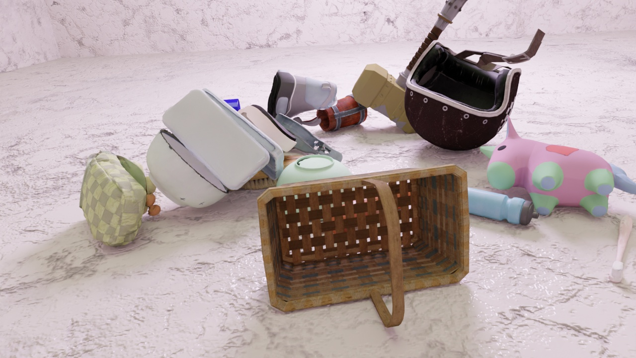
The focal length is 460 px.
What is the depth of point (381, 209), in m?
0.702
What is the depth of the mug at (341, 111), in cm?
116.3
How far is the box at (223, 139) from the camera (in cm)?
81.1
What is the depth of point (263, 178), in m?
0.857
